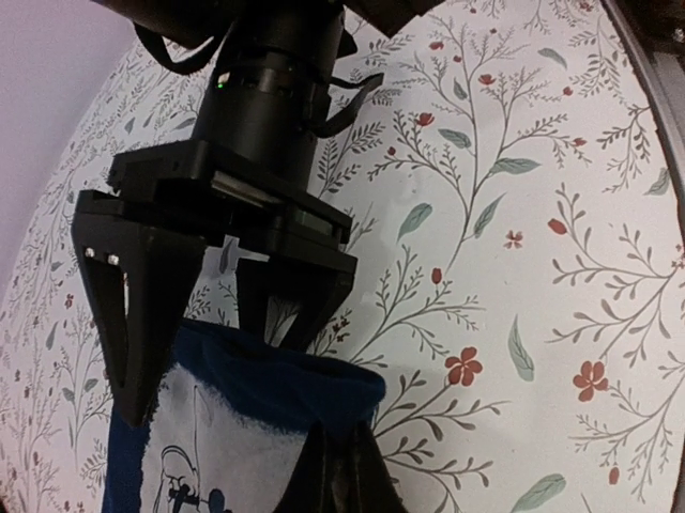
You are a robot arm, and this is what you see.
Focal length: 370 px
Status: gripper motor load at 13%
What's the camera depth reading for the point at [89, 127], in mm? Reply in plain English. Answer: Roughly 435 mm from the viewpoint.
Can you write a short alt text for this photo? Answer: A black robot gripper holds a blue and white cloth over a surface with a floral pattern.
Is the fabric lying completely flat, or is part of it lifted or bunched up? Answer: Its blue edge is bunched up at the grippers.
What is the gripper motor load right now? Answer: 13%
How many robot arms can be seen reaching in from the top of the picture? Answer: Just one
